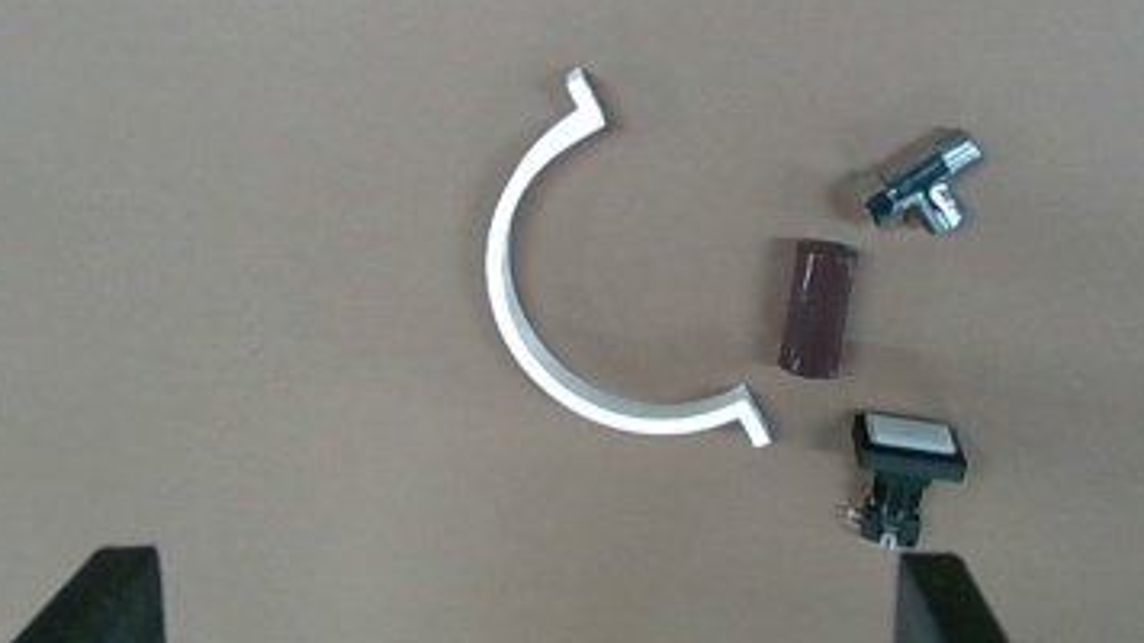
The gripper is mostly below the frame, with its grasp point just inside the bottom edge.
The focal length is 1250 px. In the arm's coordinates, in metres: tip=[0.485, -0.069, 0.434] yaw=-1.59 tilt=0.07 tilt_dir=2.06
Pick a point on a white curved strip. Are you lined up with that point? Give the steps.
White curved strip: at (592, 403)
Spot straight below the gripper: (641, 170)
Offset right in the image ≈ -0.024 m
Offset up in the image ≈ -0.110 m
Image right, in the arm's axes = (cos(yaw), sin(yaw)) = (cos(-1.59), sin(-1.59)) = (-0.019, -1.000)
Image up, in the arm's axes = (-sin(yaw), cos(yaw)) = (1.000, -0.019)
Move = offset right · image right + offset up · image up = -0.024 · (-0.019, -1.000) + (-0.110) · (1.000, -0.019) = (-0.110, 0.026) m
Target = tip + move = (0.485, -0.069) + (-0.110, 0.026) = (0.375, -0.043) m
Length of the move = √((-0.110)² + 0.026²) = 0.113 m
Lined up (within 0.02 m)? 0.113 ≥ 0.02, so no
